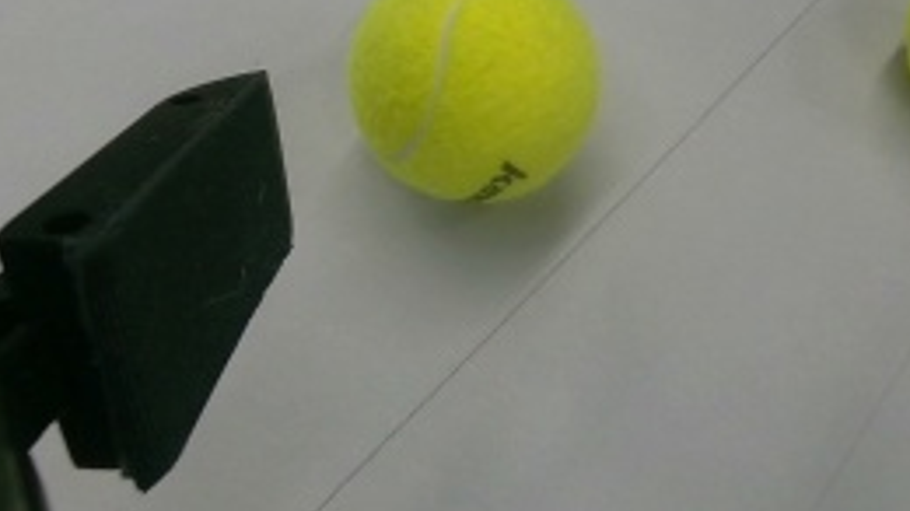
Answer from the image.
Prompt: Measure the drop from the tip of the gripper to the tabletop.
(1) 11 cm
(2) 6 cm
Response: 1

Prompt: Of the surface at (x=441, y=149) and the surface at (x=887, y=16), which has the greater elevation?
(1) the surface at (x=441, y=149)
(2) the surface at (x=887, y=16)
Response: 1

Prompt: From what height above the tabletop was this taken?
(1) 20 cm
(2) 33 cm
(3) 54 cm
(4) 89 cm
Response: 1

